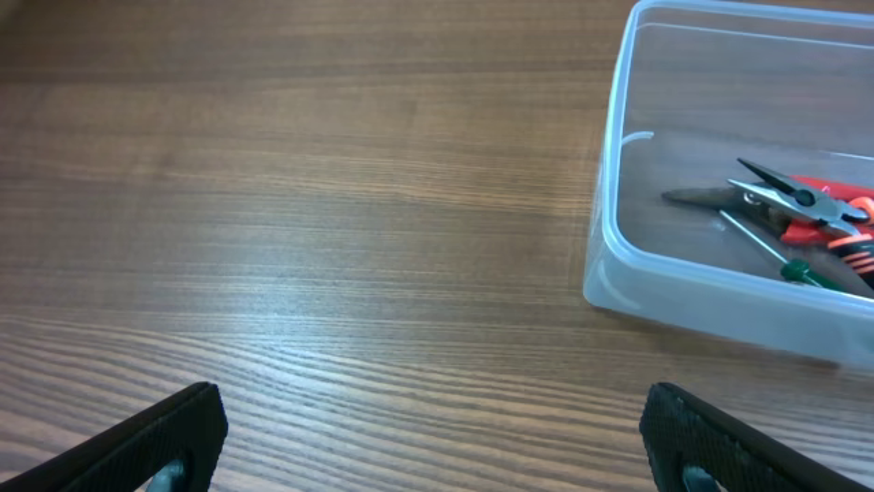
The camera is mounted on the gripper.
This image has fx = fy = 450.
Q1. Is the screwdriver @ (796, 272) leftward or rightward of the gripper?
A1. Right

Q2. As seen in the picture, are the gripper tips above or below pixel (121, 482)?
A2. Above

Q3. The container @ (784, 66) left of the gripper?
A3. No

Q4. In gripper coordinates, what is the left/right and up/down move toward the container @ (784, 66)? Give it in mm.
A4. Right 229 mm / up 52 mm

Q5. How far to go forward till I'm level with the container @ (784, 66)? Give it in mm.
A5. 243 mm

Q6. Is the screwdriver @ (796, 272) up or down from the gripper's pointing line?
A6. Down

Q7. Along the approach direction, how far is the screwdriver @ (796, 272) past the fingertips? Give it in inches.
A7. 7.1 in

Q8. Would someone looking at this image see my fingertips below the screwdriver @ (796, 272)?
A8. Yes

